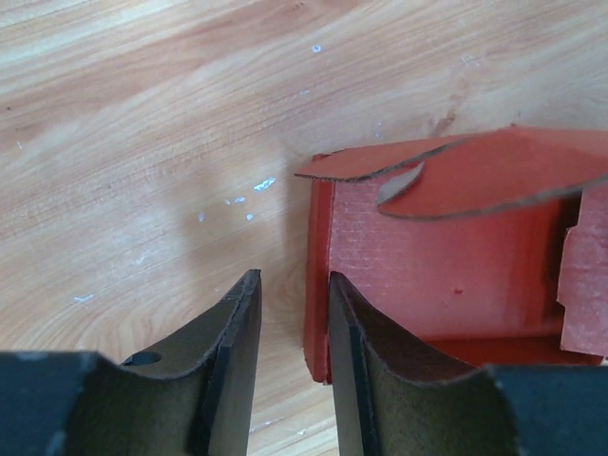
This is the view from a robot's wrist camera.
Q1. Distance of the surface at [213, 37] from the lens in inches?
A1. Approx. 5.7 inches.

Q2. Depth estimate for the surface at [553, 225], please. Measure in inches.
A2. Approx. 6.8 inches.

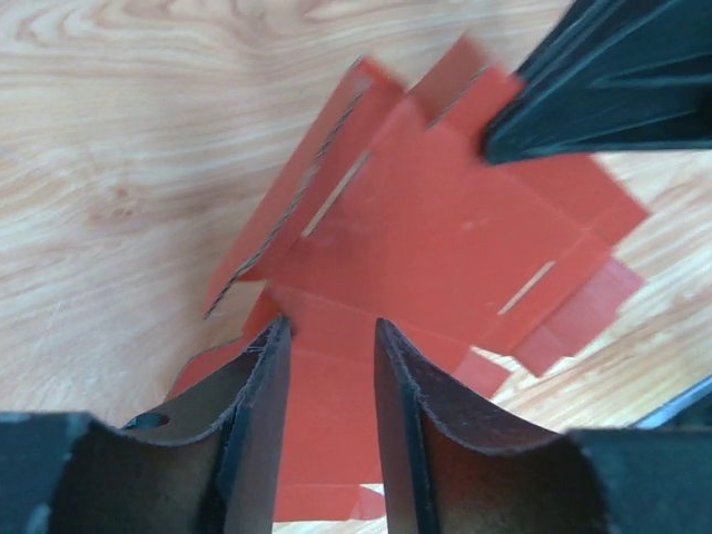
Q3. Distance of the surface at [597, 259] from the lens in inches?
A3. Approx. 8.3 inches.

Q4. Depth estimate for the surface at [161, 364], please. Measure in inches.
A4. Approx. 10.3 inches.

